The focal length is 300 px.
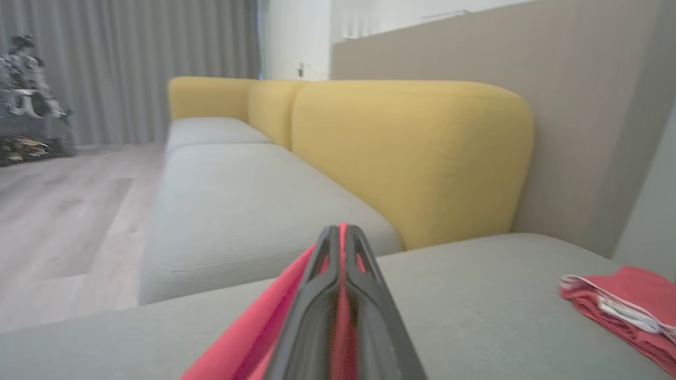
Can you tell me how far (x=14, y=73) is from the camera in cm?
234.2

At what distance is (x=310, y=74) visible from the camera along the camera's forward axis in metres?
2.12

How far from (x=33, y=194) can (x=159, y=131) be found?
5.718 feet

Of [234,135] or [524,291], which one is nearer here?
[524,291]

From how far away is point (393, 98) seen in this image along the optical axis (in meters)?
0.82

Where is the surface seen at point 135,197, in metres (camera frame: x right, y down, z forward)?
(-1.179, 0.040, 1.721)

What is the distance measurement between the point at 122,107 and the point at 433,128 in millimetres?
3497

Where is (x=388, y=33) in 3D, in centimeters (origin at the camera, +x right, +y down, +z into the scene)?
(21.4, -66.3, 129.2)

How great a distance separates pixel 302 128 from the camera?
57.09 inches

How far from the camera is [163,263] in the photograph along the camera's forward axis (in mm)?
537

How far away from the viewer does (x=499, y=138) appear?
0.68 metres

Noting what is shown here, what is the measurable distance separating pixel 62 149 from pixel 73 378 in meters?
3.11

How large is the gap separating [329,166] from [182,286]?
762mm

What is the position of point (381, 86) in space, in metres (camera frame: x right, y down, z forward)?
(0.133, -0.317, 0.934)

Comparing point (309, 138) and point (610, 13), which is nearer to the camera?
point (610, 13)

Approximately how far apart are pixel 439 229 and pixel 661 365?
0.44 meters

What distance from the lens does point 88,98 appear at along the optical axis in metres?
2.93

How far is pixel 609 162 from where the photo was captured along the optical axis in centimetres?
62.8

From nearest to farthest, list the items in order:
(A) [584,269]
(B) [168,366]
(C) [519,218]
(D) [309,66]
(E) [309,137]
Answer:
(B) [168,366] < (A) [584,269] < (C) [519,218] < (E) [309,137] < (D) [309,66]

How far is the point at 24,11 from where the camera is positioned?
8.373ft

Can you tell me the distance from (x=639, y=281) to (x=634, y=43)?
1.558 feet

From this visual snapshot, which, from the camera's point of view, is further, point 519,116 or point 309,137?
point 309,137

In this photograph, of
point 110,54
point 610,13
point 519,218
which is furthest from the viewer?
point 110,54
